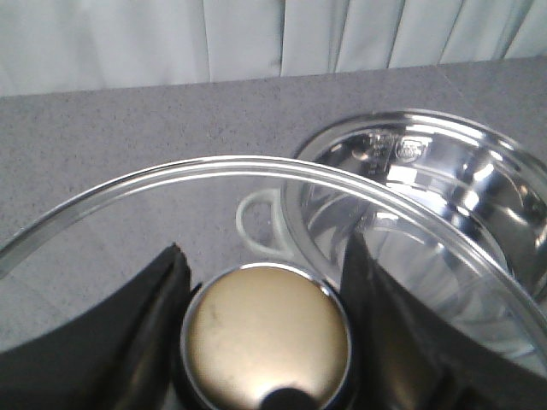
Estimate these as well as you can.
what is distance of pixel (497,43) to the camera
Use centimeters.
74
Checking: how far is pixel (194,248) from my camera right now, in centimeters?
45
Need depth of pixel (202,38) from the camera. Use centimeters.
62
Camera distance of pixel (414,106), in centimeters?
64
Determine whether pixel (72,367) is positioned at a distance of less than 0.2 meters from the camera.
yes
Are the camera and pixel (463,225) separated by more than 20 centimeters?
yes
